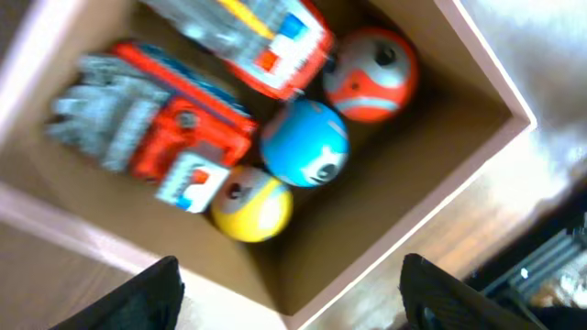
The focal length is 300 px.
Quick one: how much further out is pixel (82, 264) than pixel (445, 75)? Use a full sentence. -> Pixel (82, 264) is farther from the camera than pixel (445, 75) by 8.5 centimeters.
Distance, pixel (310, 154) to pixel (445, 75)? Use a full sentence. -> Taking depth into account, pixel (310, 154) and pixel (445, 75) are 9.4 centimeters apart.
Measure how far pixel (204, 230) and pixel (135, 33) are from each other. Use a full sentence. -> Taking depth into account, pixel (204, 230) and pixel (135, 33) are 13.6 centimeters apart.
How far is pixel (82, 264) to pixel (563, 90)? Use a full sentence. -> Pixel (563, 90) lies at a distance from pixel (82, 264) of about 45.5 centimeters.
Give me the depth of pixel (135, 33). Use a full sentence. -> The range from the camera to pixel (135, 33) is 18.9 centimeters.
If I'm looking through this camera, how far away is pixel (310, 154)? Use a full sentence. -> The distance from the camera to pixel (310, 154) is 18.5 centimeters.
